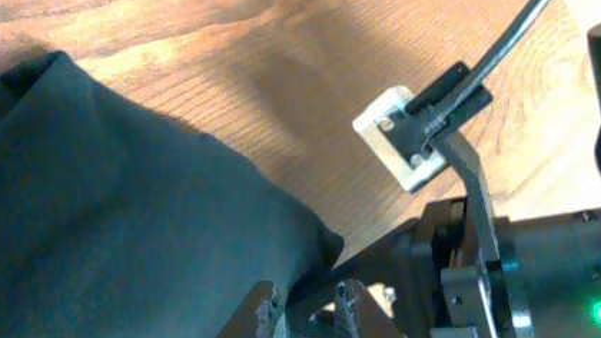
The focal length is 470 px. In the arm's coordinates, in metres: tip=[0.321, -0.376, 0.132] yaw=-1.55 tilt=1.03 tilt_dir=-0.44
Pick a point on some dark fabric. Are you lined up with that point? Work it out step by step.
Dark fabric: pixel (69, 232)
Going straight down, the gripper lands at: (128, 322)
Offset right in the image ≈ -0.028 m
Offset up in the image ≈ 0.032 m
Image right, in the arm's axes = (cos(yaw), sin(yaw)) = (cos(-1.55), sin(-1.55)) = (0.021, -1.000)
Image up, in the arm's axes = (-sin(yaw), cos(yaw)) = (1.000, 0.021)
Move = offset right * image right + offset up * image up = -0.028 * (0.021, -1.000) + 0.032 * (1.000, 0.021) = (0.031, 0.029) m
Goal = tip + move = (0.321, -0.376) + (0.031, 0.029) = (0.352, -0.347) m
Distance to move = sqrt(0.031^2 + 0.029^2) = 0.042 m
Lined up (within 0.02 m)? 0.042 >= 0.02, so no
